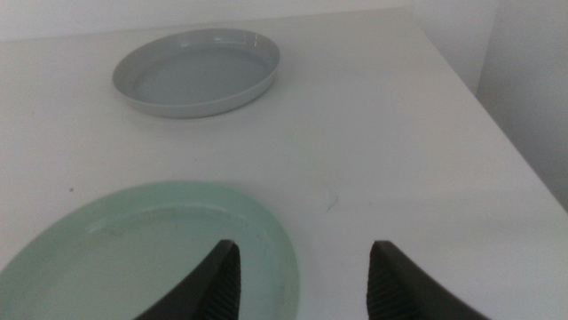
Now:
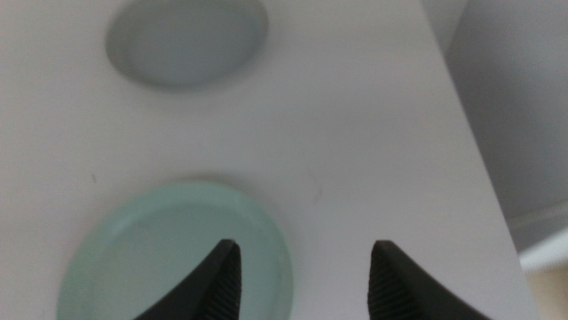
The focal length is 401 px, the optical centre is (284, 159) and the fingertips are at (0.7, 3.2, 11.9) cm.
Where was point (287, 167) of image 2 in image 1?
[295, 177]
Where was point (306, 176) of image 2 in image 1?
[317, 186]
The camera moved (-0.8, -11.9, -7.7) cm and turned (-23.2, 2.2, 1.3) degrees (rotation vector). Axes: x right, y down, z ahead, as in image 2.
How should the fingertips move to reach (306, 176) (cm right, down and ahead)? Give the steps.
Same point in image 1: (317, 186)
Lens distortion: small
With the camera's turn undone = (317, 186) rotated by (23.2, -2.2, -1.3) degrees = (301, 18)
Parallax in y = 18 - 176 = -158 px
Pixels from centre = 18 - 159 = -141 px
Depth = (focal length * move down - pixels from centre * move ahead) / parallax = (401 * (-11.9) - (-141) * (-7.7)) / (-158) = (-4771.9 - 1085.7) / (-158) = -5857.6 / (-158) = 37.1 cm
Right of the camera = (x - centre x) * depth / focal length = (306 - 284) * 37.1 / 401 = 2.0 cm
Down from the camera = (y - centre y) * depth / focal length = (176 - 159) * 37.1 / 401 = 1.6 cm
From the fingertips = (right, down, depth) - fingertips = (2.0, 1.6, 37.1) - (0.7, 3.2, 11.9) = (1.3, -1.6, 25.2) cm
Between the fingers? no
